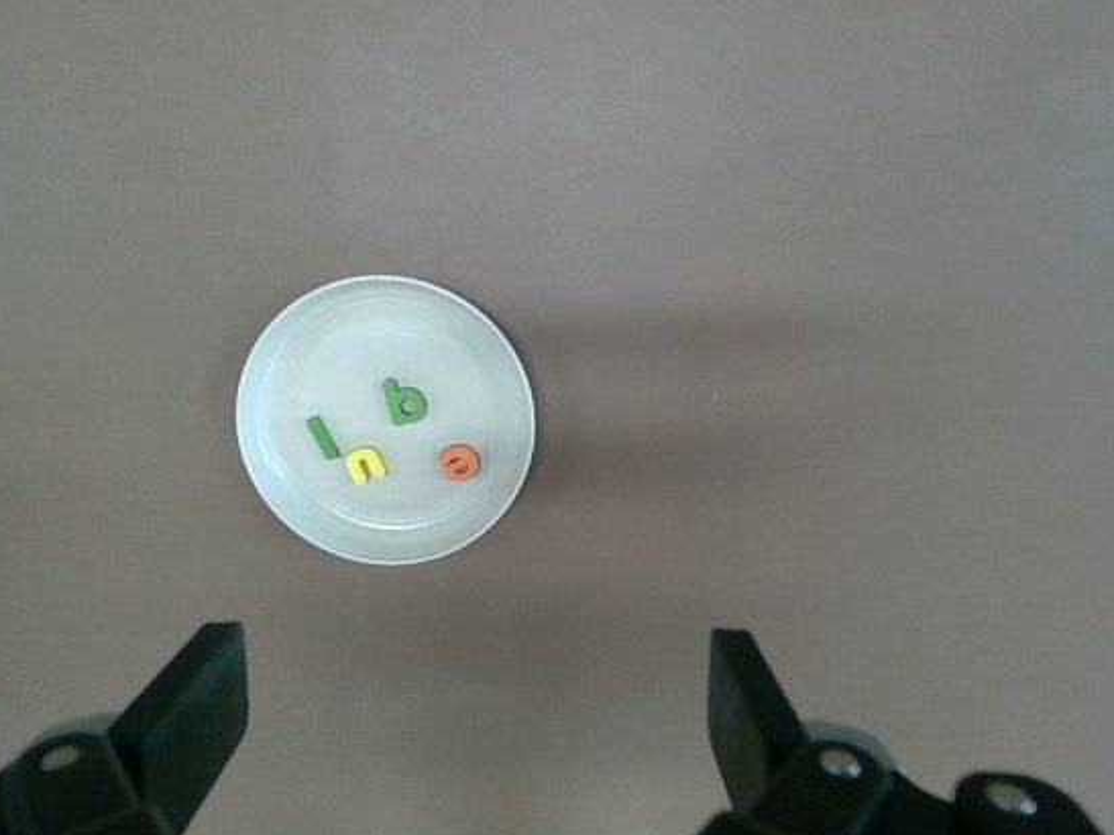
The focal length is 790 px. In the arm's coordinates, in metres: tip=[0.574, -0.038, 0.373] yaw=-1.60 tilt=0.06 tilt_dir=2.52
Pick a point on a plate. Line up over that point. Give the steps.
Plate: at (383, 396)
Where the gripper would land: (534, 353)
Gap right in the image ≈ -0.103 m
Gap up in the image ≈ -0.028 m
Image right, in the arm's axes = (cos(yaw), sin(yaw)) = (cos(-1.60), sin(-1.60)) = (-0.029, -1.000)
Image up, in the arm's axes = (-sin(yaw), cos(yaw)) = (1.000, -0.029)
Move = gap right · image right + gap up · image up = -0.103 · (-0.029, -1.000) + (-0.028) · (1.000, -0.029) = (-0.025, 0.104) m
New position = tip + move = (0.574, -0.038) + (-0.025, 0.104) = (0.549, 0.066) m
Length of the move = √((-0.025)² + 0.104²) = 0.107 m
Lined up before moving (within 0.02 m)? 0.107 ≥ 0.02, so no
